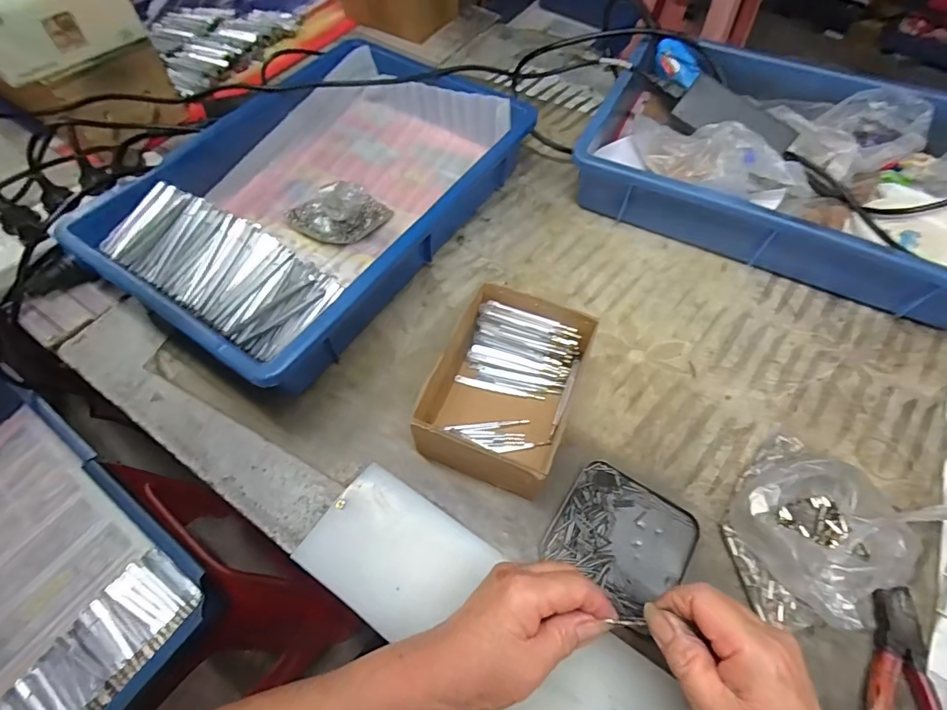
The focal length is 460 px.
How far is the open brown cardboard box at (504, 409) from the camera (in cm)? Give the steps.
Edges: (534, 296), (468, 475)
Real span: about 16.4 cm
Span in the image = sqrt((534 - 468)^2 + (475 - 296)^2) = 191 px
Distance = focal length * real span / span in the image = 460 * 16.4 / 191 = 39.5 cm
